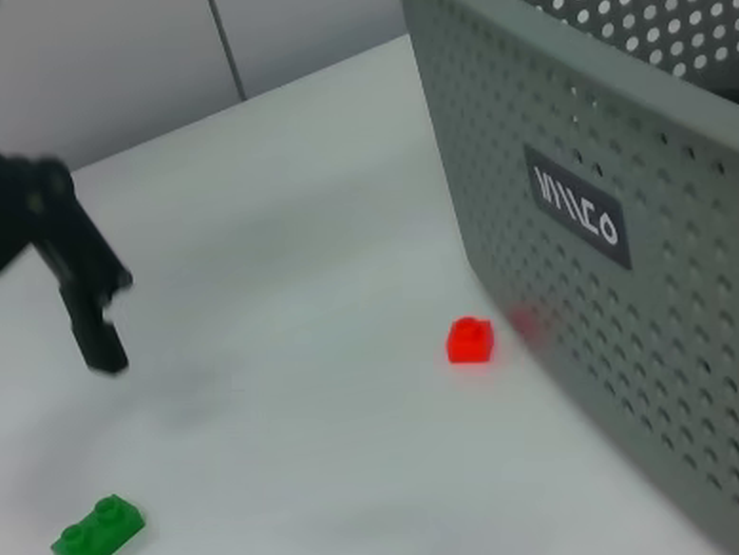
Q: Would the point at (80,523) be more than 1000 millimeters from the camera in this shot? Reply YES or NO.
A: NO
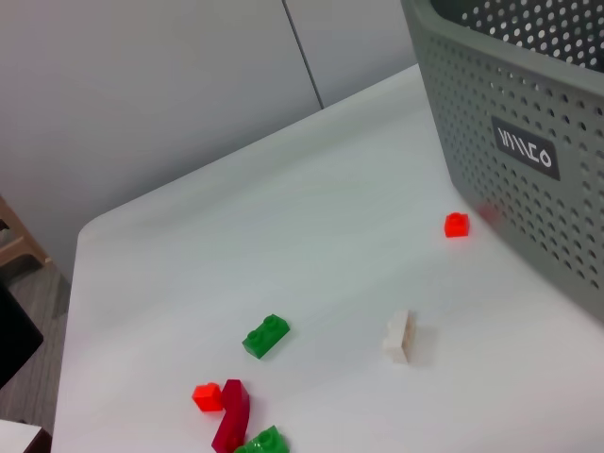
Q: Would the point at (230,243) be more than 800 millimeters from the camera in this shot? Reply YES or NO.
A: NO
